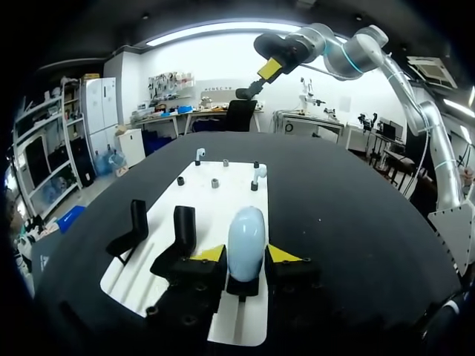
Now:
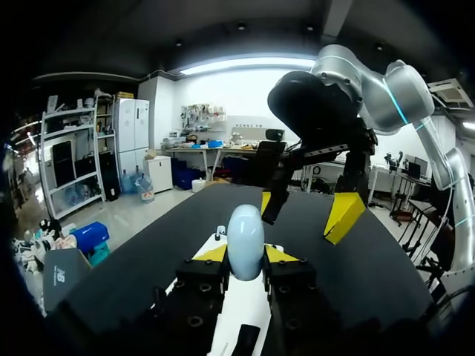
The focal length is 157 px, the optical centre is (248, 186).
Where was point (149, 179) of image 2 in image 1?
[122, 154]
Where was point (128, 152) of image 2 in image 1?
[98, 132]
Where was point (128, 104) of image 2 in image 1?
[94, 85]
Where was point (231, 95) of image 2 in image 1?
[200, 60]
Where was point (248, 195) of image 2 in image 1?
[223, 137]
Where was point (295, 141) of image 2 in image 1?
[265, 100]
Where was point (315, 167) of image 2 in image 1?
[287, 124]
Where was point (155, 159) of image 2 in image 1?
[126, 133]
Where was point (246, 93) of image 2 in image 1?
[215, 57]
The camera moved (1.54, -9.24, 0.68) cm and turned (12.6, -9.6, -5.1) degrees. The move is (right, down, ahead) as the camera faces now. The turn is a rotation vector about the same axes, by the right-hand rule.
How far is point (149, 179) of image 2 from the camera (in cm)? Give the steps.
Same point in image 1: (122, 154)
Lens distortion: too large to triangulate
Depth ≈ 210.9 cm
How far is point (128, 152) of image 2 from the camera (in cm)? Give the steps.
Same point in image 1: (98, 132)
Lens distortion: too large to triangulate
Depth ≈ 236.6 cm
